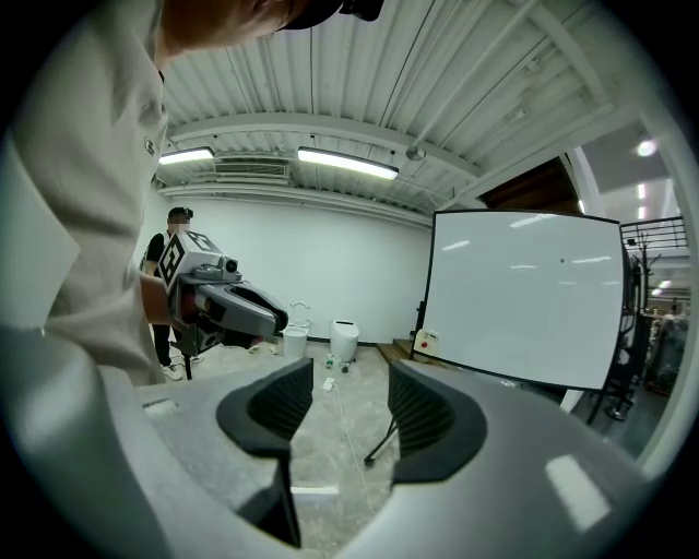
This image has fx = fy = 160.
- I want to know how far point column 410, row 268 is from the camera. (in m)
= 3.22
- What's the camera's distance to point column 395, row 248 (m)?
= 3.17
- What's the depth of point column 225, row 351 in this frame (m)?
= 1.86
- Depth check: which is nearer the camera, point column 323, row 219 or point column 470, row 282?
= point column 470, row 282
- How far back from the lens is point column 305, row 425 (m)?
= 1.06
